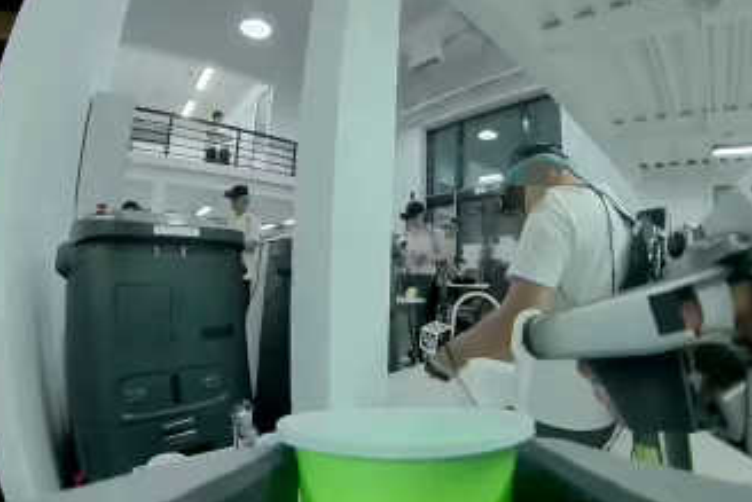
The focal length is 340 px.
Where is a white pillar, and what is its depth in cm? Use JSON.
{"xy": [349, 97], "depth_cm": 89.1}
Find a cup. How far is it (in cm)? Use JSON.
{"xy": [404, 491], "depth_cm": 6.8}
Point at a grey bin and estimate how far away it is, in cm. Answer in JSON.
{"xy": [157, 296], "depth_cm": 83.8}
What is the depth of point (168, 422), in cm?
85.2
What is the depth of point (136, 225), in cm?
76.7
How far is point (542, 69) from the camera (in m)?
2.237
